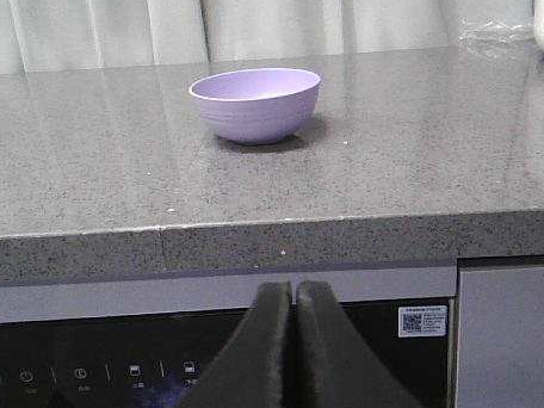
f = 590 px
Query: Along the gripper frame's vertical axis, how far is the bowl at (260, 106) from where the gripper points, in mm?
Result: 61 mm down.
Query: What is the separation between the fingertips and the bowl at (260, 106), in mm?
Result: Approximately 432 mm.
